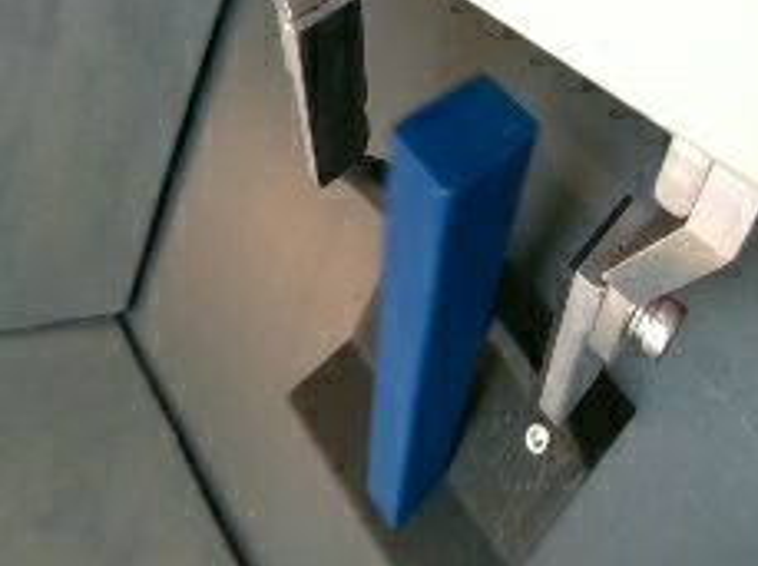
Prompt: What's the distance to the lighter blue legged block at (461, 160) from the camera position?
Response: The lighter blue legged block at (461, 160) sits about 11.5 centimetres away.

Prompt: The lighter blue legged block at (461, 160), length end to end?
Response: It's about 14.6 centimetres long.

